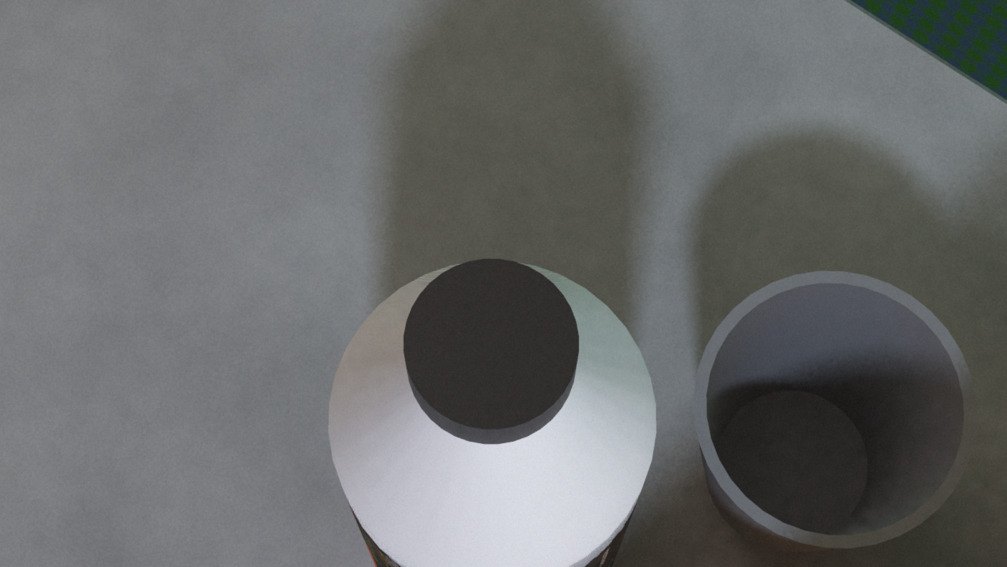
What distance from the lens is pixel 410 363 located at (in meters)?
0.352

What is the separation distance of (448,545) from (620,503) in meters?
0.035

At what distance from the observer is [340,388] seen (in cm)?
41.0

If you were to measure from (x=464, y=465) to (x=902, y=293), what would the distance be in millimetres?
155

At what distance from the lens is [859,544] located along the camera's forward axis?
1.556 ft

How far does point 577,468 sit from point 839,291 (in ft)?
0.430

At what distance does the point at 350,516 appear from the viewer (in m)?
0.553

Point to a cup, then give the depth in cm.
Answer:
(831,413), 55.7 cm

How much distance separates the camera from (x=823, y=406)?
1.828ft

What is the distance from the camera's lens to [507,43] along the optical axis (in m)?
0.589

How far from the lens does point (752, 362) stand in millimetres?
527

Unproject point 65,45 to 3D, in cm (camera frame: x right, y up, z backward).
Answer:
(-12.4, 6.7, -58.9)

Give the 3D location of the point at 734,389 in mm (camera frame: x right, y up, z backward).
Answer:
(59, -27, -534)

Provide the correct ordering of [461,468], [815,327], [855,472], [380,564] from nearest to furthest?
[461,468], [380,564], [815,327], [855,472]

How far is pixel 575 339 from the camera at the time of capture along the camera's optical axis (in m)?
0.353

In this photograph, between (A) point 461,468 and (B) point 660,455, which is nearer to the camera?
(A) point 461,468

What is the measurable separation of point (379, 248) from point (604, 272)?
0.205 ft

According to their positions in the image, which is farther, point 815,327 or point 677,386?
point 677,386
